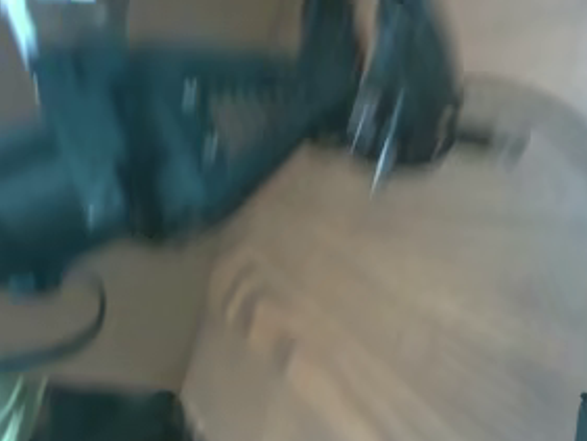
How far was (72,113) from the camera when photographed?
0.22 meters

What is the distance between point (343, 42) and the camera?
0.850ft

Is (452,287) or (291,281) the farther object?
(291,281)

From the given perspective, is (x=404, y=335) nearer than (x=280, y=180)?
Yes

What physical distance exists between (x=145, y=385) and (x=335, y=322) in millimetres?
460

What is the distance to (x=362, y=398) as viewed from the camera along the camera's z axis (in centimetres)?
51.9

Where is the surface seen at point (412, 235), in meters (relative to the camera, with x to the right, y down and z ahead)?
(0.089, 0.011, 0.496)

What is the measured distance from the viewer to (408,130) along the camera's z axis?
0.22m

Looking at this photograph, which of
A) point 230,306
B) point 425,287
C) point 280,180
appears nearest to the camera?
point 425,287

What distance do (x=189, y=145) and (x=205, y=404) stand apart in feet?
2.25

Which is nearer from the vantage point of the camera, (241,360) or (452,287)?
(452,287)

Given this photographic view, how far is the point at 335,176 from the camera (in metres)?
0.65

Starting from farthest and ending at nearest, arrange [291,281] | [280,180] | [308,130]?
[280,180]
[291,281]
[308,130]

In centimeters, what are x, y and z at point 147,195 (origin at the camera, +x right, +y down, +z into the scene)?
(-4.7, -0.9, 23.0)

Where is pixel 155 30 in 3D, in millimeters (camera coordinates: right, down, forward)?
(-176, -249, 902)

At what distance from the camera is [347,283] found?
0.58 meters

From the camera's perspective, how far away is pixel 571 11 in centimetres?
37.9

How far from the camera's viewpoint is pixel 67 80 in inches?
8.64

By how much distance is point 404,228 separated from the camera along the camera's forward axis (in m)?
0.51

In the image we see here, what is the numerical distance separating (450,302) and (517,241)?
0.07 meters

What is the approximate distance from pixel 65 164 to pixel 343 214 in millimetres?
412

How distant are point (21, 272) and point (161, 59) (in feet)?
0.29

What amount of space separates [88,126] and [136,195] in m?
0.03
